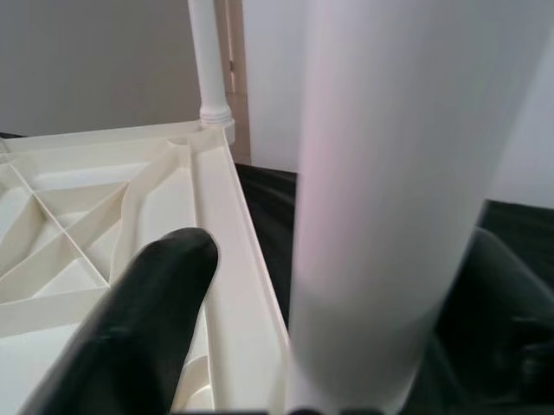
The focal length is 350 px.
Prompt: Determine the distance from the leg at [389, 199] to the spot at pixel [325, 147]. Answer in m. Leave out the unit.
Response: 0.015

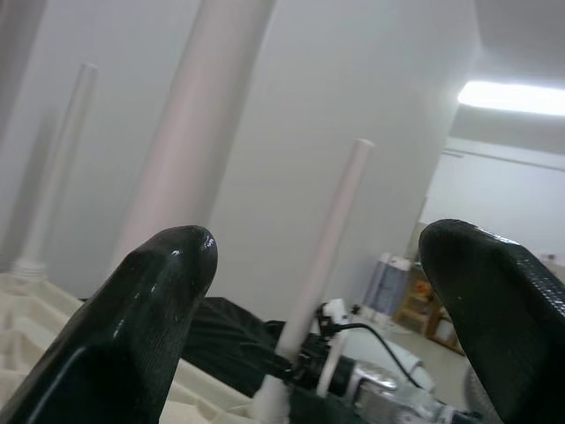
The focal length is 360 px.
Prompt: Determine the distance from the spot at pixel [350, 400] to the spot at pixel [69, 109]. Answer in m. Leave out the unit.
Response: 0.587

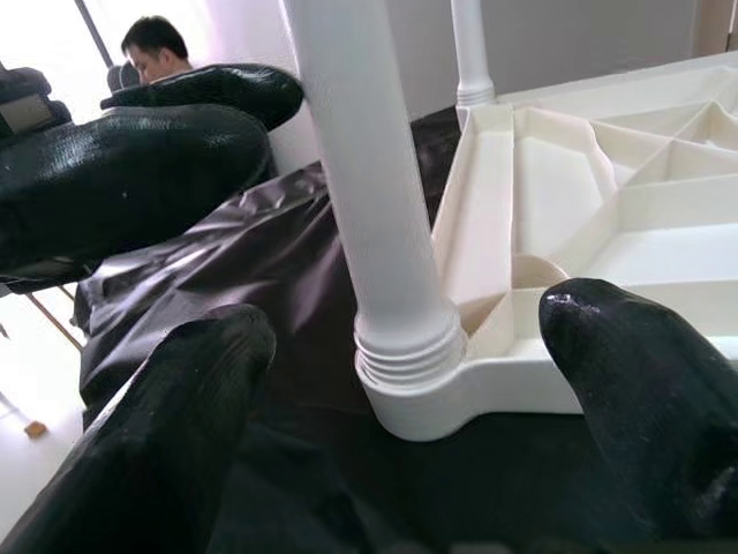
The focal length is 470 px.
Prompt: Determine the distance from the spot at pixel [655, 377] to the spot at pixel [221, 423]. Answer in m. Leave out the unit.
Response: 0.066

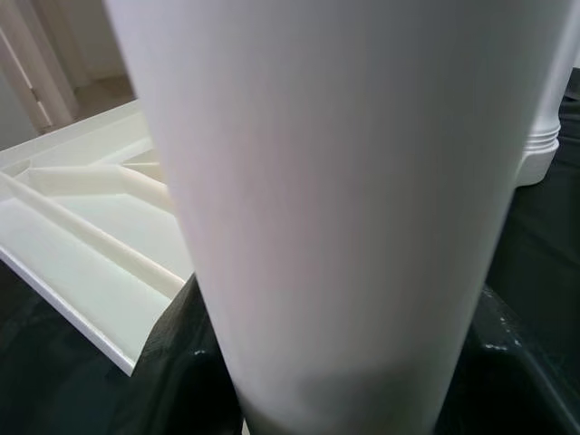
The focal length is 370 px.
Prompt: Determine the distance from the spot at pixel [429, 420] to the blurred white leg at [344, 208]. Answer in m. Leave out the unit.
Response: 0.041

